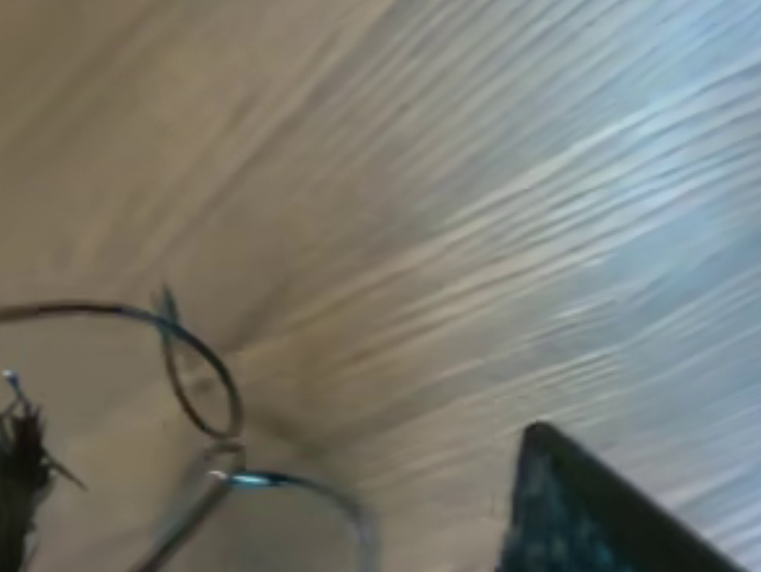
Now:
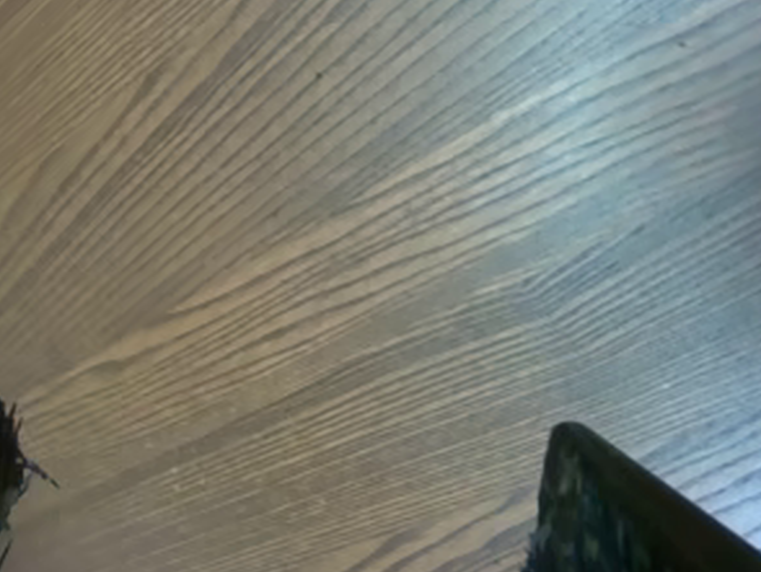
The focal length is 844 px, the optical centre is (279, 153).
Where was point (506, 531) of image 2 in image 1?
hidden
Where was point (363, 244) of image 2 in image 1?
[444, 269]
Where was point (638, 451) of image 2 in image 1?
[717, 476]
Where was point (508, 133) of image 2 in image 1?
[586, 162]
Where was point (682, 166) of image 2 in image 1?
[759, 194]
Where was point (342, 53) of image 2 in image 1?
[425, 86]
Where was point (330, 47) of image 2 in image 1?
[413, 81]
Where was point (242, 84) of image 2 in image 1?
[328, 116]
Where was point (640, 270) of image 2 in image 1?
[719, 295]
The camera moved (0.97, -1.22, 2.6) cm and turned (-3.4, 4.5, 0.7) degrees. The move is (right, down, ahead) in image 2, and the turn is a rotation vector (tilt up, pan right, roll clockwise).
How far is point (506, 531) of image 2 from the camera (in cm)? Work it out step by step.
Match in image 1: hidden, so can't triangulate
Depth by eye ≈ 41.9 cm
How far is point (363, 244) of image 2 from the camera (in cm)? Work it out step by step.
Match in image 1: (444, 269)
Lens distortion: small
With the camera's turn undone = (444, 269) rotated by (3.4, -4.5, -0.7) degrees = (376, 216)
Parallax in y = 216 - 244 = -28 px
Pixels from centre = 216 - 153 = 63 px
Depth = (focal length * move down - pixels from centre * move ahead) / parallax = (844 * (-1.22) - 63 * 2.6) / (-28) = (-1029.68 - 163.8) / (-28) = -1193.48 / (-28) = 42.6 cm
